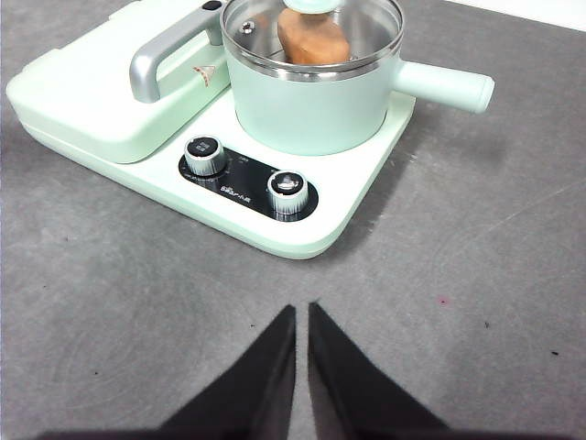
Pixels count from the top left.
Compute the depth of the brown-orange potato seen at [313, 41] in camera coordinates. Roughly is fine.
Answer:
About 36 centimetres.
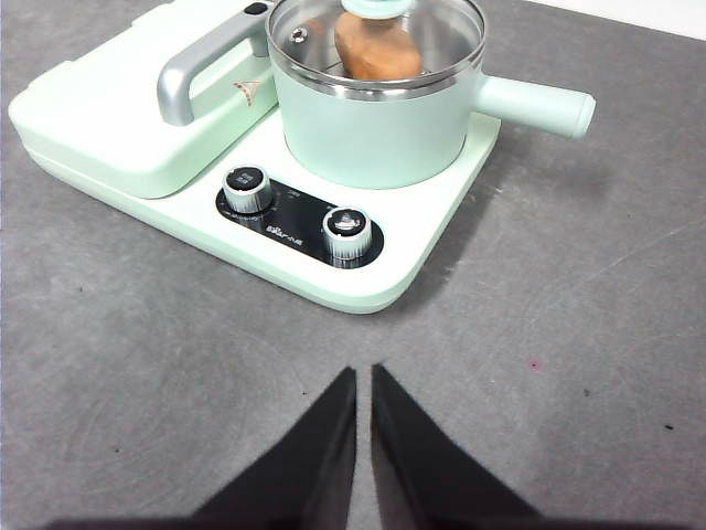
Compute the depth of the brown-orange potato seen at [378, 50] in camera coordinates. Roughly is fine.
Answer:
About 36 centimetres.
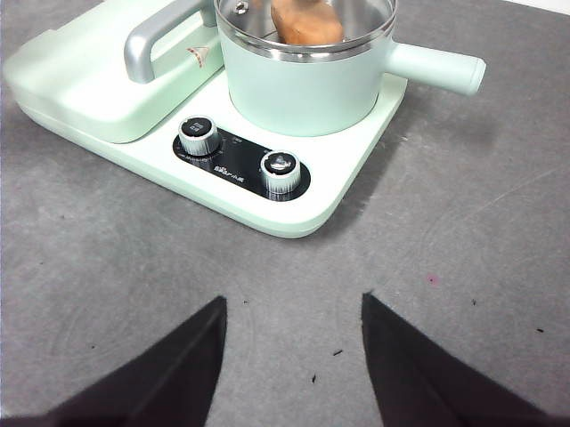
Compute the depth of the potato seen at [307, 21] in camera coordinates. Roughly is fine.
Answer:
About 35 centimetres.
